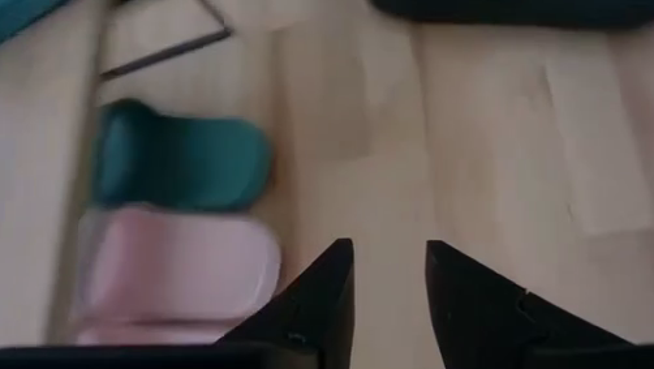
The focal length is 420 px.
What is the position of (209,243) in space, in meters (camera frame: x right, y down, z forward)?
(-0.095, 0.048, 0.349)

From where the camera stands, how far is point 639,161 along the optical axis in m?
0.260

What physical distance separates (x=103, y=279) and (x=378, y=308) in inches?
9.27

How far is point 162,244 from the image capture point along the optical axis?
367 millimetres

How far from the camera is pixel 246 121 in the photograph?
0.371 m

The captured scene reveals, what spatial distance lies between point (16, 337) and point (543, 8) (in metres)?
0.389

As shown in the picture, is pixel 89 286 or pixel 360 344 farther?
pixel 89 286

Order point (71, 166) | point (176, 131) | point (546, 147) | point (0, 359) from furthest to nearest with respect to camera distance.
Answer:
1. point (176, 131)
2. point (546, 147)
3. point (71, 166)
4. point (0, 359)

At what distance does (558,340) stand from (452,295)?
27 millimetres

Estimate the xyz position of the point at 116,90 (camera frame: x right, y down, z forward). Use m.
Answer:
(-0.242, -0.108, 0.500)

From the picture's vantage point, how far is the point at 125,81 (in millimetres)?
499

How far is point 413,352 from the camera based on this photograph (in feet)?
0.931

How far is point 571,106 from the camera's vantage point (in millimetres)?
287

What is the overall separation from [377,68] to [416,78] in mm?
38

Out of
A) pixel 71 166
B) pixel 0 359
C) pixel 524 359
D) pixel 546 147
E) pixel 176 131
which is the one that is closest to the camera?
pixel 0 359

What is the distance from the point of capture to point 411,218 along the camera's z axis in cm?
31.2

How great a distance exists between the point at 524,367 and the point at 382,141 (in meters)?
0.292

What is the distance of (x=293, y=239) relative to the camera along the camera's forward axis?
0.348 meters

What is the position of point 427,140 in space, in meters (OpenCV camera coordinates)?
(0.079, -0.034, 0.325)

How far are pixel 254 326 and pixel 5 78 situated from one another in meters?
0.348

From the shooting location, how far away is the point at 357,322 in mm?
306

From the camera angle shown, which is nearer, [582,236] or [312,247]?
[582,236]

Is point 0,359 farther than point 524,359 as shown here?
No
